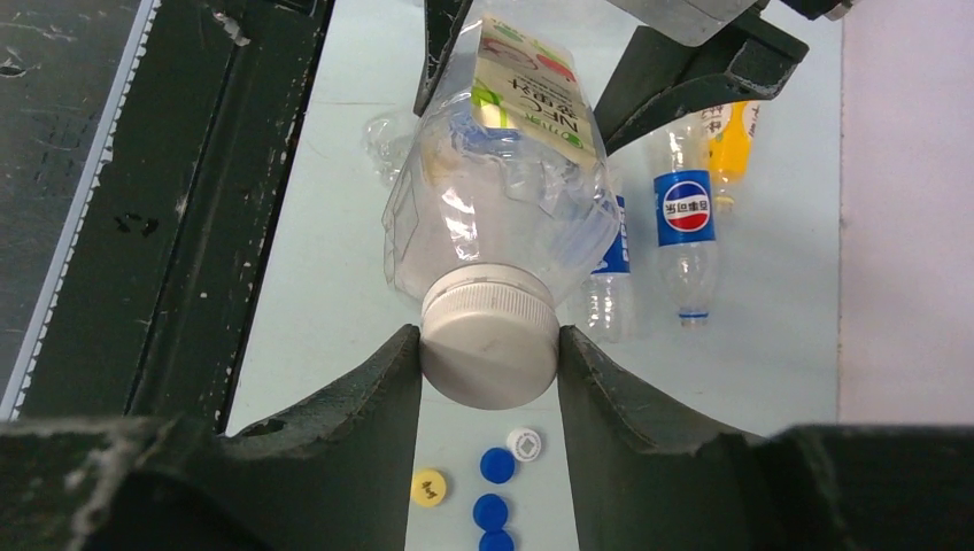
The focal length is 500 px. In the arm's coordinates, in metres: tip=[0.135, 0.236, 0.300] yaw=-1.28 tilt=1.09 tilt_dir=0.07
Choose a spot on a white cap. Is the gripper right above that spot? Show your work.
White cap: pixel (488, 321)
Going straight down, the gripper lands at: (488, 335)
Offset right in the picture ≈ -0.008 m
Offset up in the picture ≈ 0.002 m
Picture right, in the arm's axes = (cos(yaw), sin(yaw)) = (cos(-1.28), sin(-1.28)) = (0.287, -0.958)
Picture up, in the arm's axes = (-sin(yaw), cos(yaw)) = (0.958, 0.287)
Move = offset right × picture right + offset up × picture up = -0.008 × (0.287, -0.958) + 0.002 × (0.958, 0.287) = (0.000, 0.008) m
New position = tip + move = (0.135, 0.236) + (0.000, 0.008) = (0.135, 0.244) m
Length of the move = √(0.000² + 0.008²) = 0.008 m
Lined up (within 0.02 m)? 0.008 < 0.02, so yes
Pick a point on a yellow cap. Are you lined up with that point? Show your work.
Yellow cap: pixel (427, 493)
Going straight down, the gripper lands at: (488, 335)
Offset right in the picture ≈ 0.060 m (as if seen from straight overhead; perspective puts the point's pixel left of the landing spot)
Offset up in the picture ≈ -0.120 m
Picture right, in the arm's axes = (cos(yaw), sin(yaw)) = (cos(-1.28), sin(-1.28)) = (0.287, -0.958)
Picture up, in the arm's axes = (-sin(yaw), cos(yaw)) = (0.958, 0.287)
Move = offset right × picture right + offset up × picture up = 0.060 × (0.287, -0.958) + (-0.120) × (0.958, 0.287) = (-0.098, -0.092) m
New position = tip + move = (0.135, 0.236) + (-0.098, -0.092) = (0.037, 0.144) m
Length of the move = √((-0.098)² + (-0.092)²) = 0.134 m
Lined up (within 0.02 m)? 0.134 ≥ 0.02, so no
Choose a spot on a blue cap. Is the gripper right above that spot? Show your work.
Blue cap: pixel (499, 462)
Going straight down, the gripper lands at: (488, 335)
Offset right in the picture ≈ 0.126 m
Offset up in the picture ≈ -0.101 m
Picture right, in the arm's axes = (cos(yaw), sin(yaw)) = (cos(-1.28), sin(-1.28)) = (0.287, -0.958)
Picture up, in the arm's axes = (-sin(yaw), cos(yaw)) = (0.958, 0.287)
Move = offset right × picture right + offset up × picture up = 0.126 × (0.287, -0.958) + (-0.101) × (0.958, 0.287) = (-0.061, -0.150) m
New position = tip + move = (0.135, 0.236) + (-0.061, -0.150) = (0.074, 0.086) m
Length of the move = √((-0.061)² + (-0.150)²) = 0.162 m
Lined up (within 0.02 m)? 0.162 ≥ 0.02, so no
